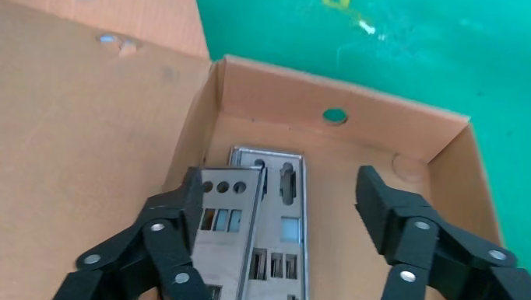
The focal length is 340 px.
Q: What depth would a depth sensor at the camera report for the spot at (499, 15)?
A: Its depth is about 42.0 centimeters.
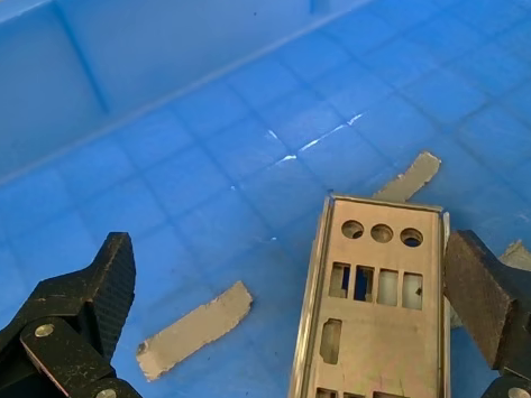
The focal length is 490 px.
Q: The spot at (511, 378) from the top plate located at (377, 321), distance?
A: About 8.0 centimeters apart.
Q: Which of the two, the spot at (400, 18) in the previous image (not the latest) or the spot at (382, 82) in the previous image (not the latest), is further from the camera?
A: The spot at (400, 18) in the previous image (not the latest) is the more distant one.
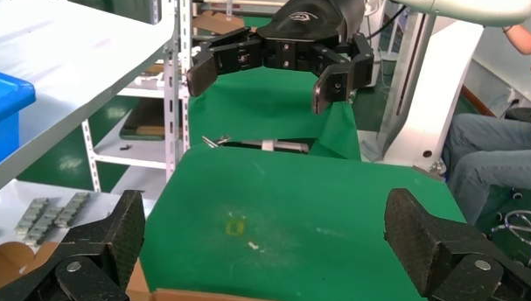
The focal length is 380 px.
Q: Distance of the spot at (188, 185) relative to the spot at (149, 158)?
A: Around 92.6 centimeters.
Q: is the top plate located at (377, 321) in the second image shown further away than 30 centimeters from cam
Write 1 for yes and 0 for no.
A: 0
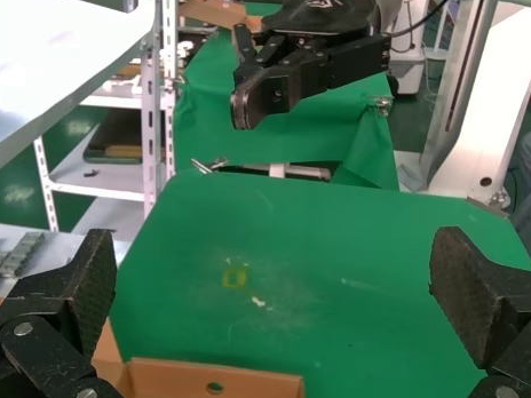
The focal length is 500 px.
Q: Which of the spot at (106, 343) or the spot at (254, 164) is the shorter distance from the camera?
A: The spot at (106, 343) is in front.
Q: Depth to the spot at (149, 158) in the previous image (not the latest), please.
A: Roughly 162.9 centimeters.
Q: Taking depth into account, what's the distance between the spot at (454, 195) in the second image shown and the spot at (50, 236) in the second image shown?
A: Around 18.0 centimeters, point to point.
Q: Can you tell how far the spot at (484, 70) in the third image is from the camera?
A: Maybe 353.5 centimeters.
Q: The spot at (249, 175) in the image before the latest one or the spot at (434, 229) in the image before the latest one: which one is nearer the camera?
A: The spot at (434, 229) in the image before the latest one is closest.
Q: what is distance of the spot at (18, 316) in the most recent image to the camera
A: Around 10.8 centimeters.
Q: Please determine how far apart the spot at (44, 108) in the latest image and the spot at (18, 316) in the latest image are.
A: They're about 39.3 centimeters apart.
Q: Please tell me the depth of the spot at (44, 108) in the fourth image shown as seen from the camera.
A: Estimated at 45.4 centimeters.
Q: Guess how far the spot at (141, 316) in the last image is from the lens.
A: The spot at (141, 316) in the last image sits about 61.0 centimeters away.
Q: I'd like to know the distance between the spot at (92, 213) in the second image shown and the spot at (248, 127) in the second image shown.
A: About 8.6 centimeters.
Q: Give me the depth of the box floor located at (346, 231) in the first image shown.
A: It's about 22.3 centimeters away.
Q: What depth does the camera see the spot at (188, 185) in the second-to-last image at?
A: It's roughly 77.1 centimeters from the lens.
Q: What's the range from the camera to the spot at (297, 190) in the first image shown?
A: That's 21.6 centimeters.
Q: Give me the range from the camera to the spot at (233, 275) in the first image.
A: About 17.7 centimeters from the camera.
